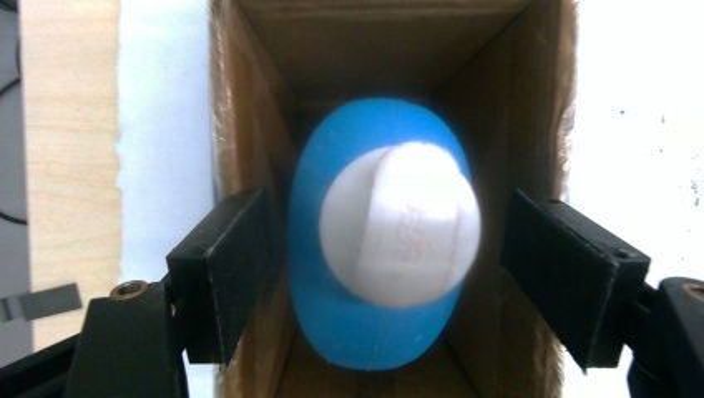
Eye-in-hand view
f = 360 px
Is it more than 40cm from the camera to the spot at (132, 77)? Yes or no?
No
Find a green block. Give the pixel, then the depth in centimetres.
I don't see the green block anywhere in the frame.
Find any brown inner walls. Give the pixel, then the depth in centimetres.
(498, 100), 13cm
